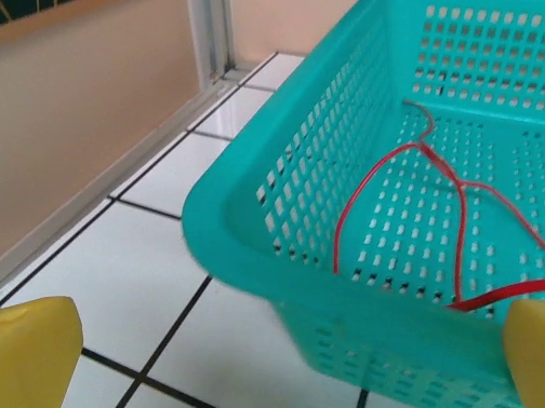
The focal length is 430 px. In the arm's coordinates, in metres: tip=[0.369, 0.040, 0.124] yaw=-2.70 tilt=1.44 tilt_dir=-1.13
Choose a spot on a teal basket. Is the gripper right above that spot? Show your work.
Teal basket: at (520, 75)
Spot straight below the gripper: below the image
Offset right in the image ≈ 0.199 m
Offset up in the image ≈ 0.288 m
Image right, in the arm's axes = (cos(yaw), sin(yaw)) = (cos(-2.70), sin(-2.70)) = (-0.904, -0.427)
Image up, in the arm's axes = (-sin(yaw), cos(yaw)) = (0.427, -0.904)
Move = offset right · image right + offset up · image up = 0.199 · (-0.904, -0.427) + 0.288 · (0.427, -0.904) = (-0.057, -0.345) m
Goal = tip + move = (0.369, 0.040) + (-0.057, -0.345) = (0.312, -0.305) m
Distance to move = √((-0.057)² + (-0.345)²) = 0.350 m
Lined up (within 0.02 m)? 0.350 ≥ 0.02, so no
